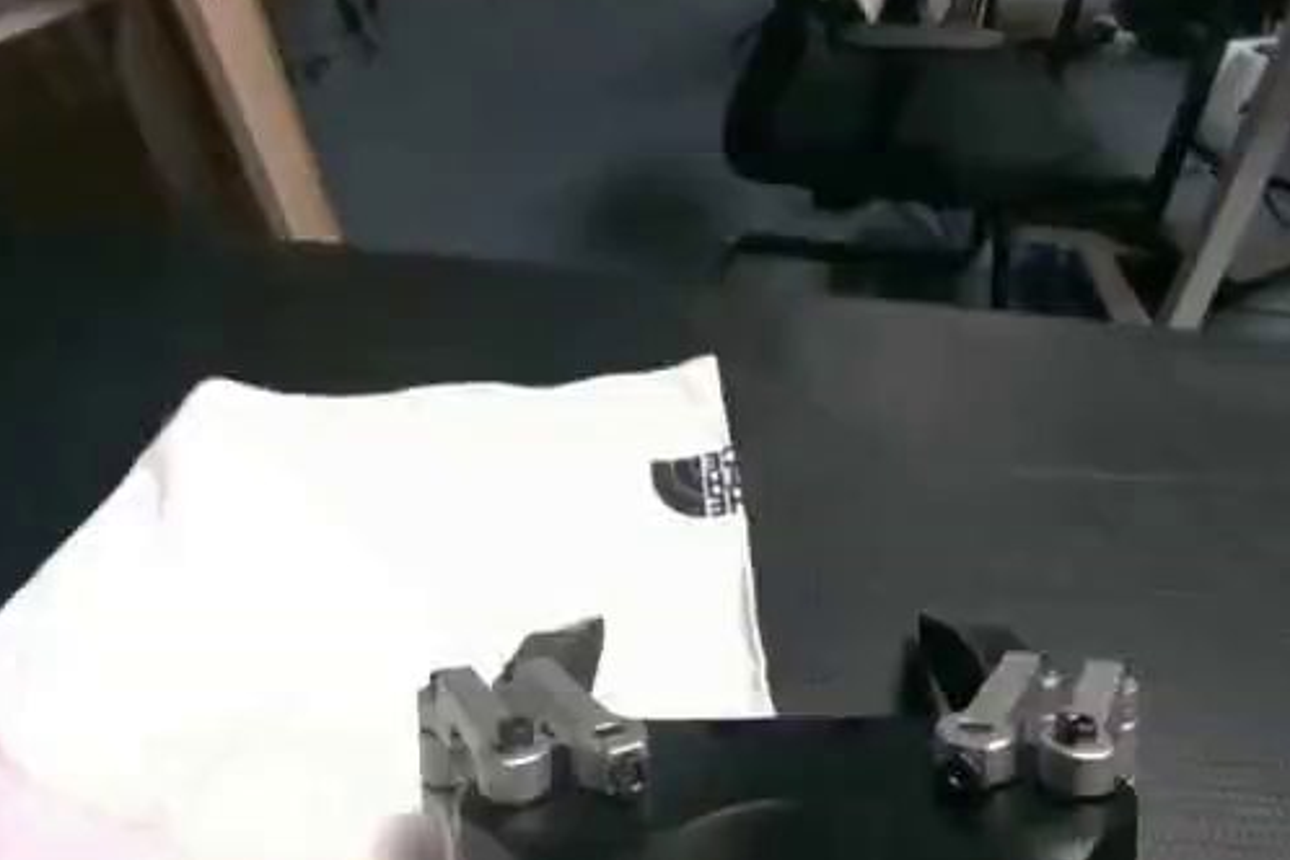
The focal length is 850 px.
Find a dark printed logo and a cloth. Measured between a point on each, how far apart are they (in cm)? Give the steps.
Dark printed logo: pixel (700, 480), depth ≈ 26.9 cm
Cloth: pixel (413, 542), depth ≈ 24.6 cm
Gap in the image plane ≈ 8.5 cm
Depth gap = 26.9 − 24.6 = 2.3 cm
Straight-line distance = √(gap in the image plane² + depth gap²) = √(8.5² + 2.3²) = 8.8 cm
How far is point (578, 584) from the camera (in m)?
0.237
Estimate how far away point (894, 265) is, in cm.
194.3
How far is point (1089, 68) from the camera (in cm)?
290.8
